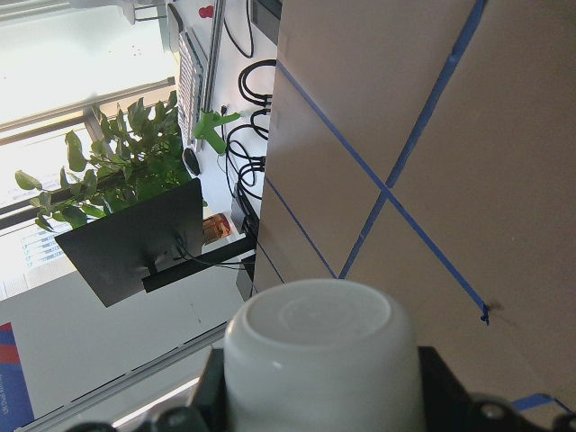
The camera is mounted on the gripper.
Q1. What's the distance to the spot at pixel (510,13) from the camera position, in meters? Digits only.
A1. 0.268

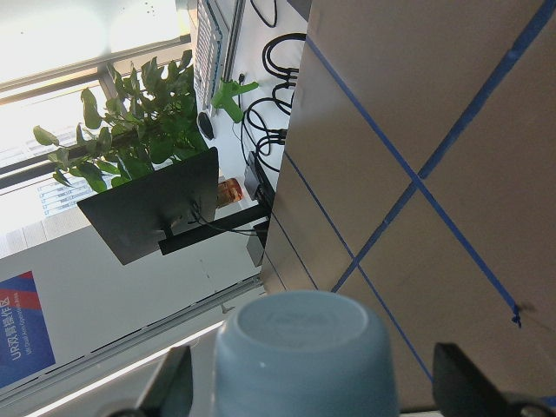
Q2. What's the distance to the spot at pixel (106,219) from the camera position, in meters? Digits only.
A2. 0.916

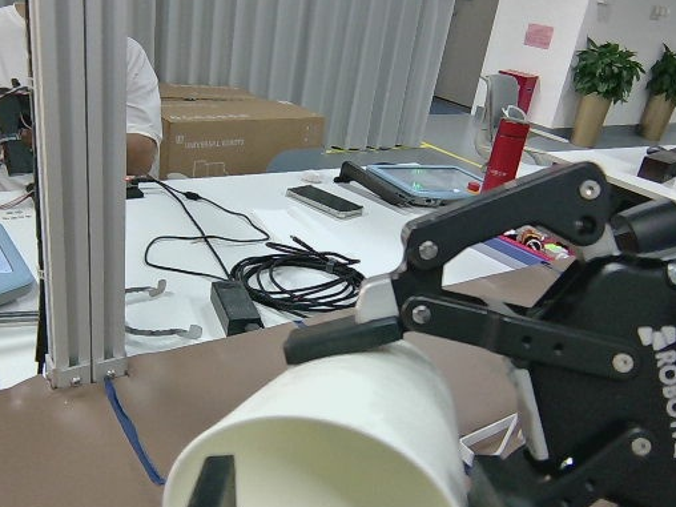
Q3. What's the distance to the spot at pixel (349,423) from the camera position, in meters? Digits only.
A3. 0.141

